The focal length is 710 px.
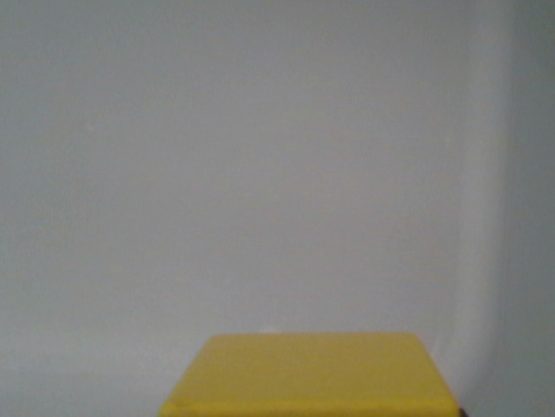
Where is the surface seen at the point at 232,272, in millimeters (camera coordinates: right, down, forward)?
(-29, 41, 464)

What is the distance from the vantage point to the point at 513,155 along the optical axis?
0.441m

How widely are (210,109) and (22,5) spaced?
0.133 m

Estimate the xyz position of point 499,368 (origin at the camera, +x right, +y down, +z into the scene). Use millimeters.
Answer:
(143, 103, 455)

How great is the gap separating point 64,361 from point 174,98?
0.187 meters

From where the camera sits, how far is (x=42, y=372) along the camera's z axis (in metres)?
0.479

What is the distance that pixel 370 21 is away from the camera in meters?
0.440

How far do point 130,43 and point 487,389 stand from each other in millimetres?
317

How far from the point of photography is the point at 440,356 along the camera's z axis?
18.05 inches

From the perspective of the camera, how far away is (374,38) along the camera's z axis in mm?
441

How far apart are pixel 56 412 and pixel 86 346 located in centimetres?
4.9

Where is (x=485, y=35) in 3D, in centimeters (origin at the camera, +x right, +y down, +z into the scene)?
(13.0, -10.8, 43.5)

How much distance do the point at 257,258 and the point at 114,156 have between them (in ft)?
0.369

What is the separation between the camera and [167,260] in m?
0.466

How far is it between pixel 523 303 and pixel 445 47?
0.171 m

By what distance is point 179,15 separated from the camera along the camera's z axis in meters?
0.448

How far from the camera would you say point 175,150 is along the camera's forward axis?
0.458m

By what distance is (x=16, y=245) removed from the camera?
47.1 cm
